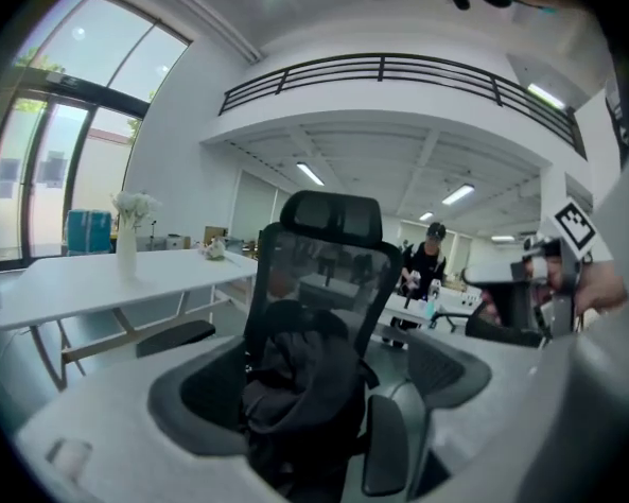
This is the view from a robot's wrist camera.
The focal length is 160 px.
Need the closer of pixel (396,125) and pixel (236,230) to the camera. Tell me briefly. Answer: Pixel (396,125) is nearer.
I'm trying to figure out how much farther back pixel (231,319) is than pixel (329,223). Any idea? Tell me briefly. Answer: Looks like 0.88m.
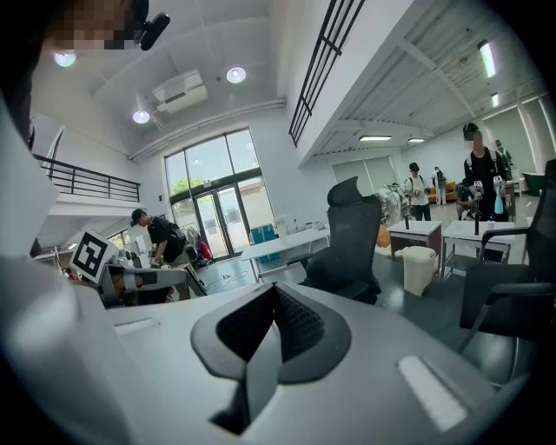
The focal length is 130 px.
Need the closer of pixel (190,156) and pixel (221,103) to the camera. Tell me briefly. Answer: Pixel (221,103) is nearer.
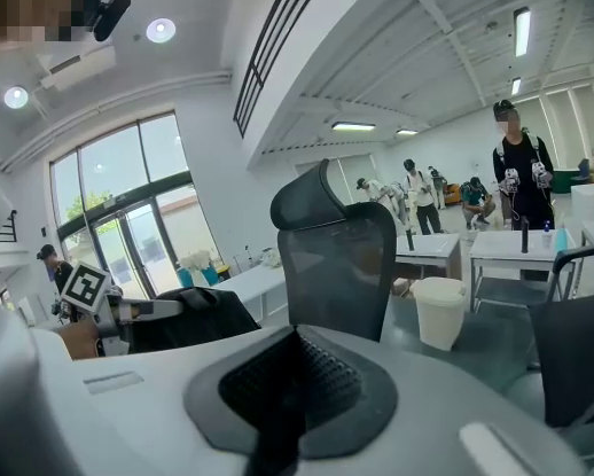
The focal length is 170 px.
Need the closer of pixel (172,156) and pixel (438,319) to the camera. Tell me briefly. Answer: Pixel (438,319) is nearer.
